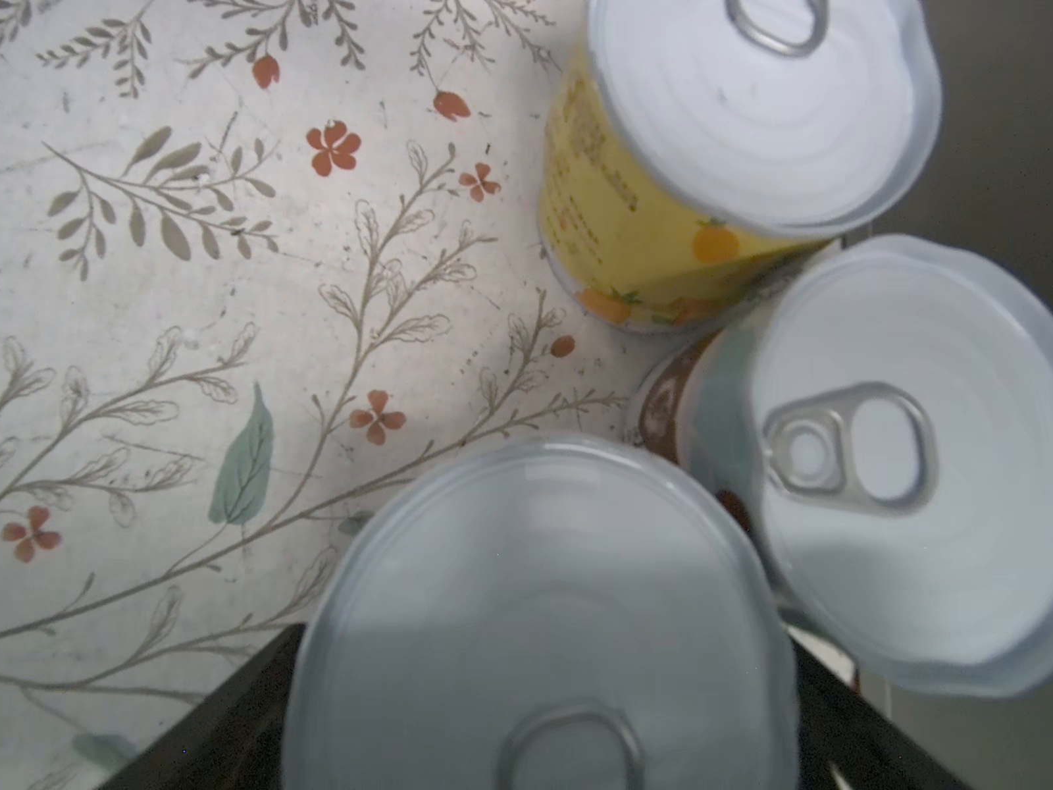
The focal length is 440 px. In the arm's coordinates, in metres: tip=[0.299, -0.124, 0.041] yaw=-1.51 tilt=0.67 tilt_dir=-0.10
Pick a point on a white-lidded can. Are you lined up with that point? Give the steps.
White-lidded can: at (891, 421)
Going straight down, the gripper lands at: (526, 652)
Error right in the image ≈ 0.062 m
Error up in the image ≈ 0.042 m
Image right, in the arm's axes = (cos(yaw), sin(yaw)) = (cos(-1.51), sin(-1.51)) = (0.061, -0.998)
Image up, in the arm's axes = (-sin(yaw), cos(yaw)) = (0.998, 0.061)
Move = error right × image right + error up × image up = 0.062 × (0.061, -0.998) + 0.042 × (0.998, 0.061) = (0.046, -0.059) m
New position = tip + move = (0.299, -0.124) + (0.046, -0.059) = (0.345, -0.183) m
Length of the move = √(0.046² + (-0.059)²) = 0.075 m
Lined up (within 0.02 m)? 0.075 ≥ 0.02, so no
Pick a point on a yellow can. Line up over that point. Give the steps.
Yellow can: at (667, 228)
Going straight down, the gripper lands at: (526, 652)
Error right in the image ≈ 0.026 m
Error up in the image ≈ 0.080 m
Image right, in the arm's axes = (cos(yaw), sin(yaw)) = (cos(-1.51), sin(-1.51)) = (0.061, -0.998)
Image up, in the arm's axes = (-sin(yaw), cos(yaw)) = (0.998, 0.061)
Move = error right × image right + error up × image up = 0.026 × (0.061, -0.998) + 0.080 × (0.998, 0.061) = (0.081, -0.021) m
New position = tip + move = (0.299, -0.124) + (0.081, -0.021) = (0.380, -0.145) m
Length of the move = √(0.081² + (-0.021)²) = 0.084 m
Lined up before moving (within 0.02 m)? 0.084 ≥ 0.02, so no
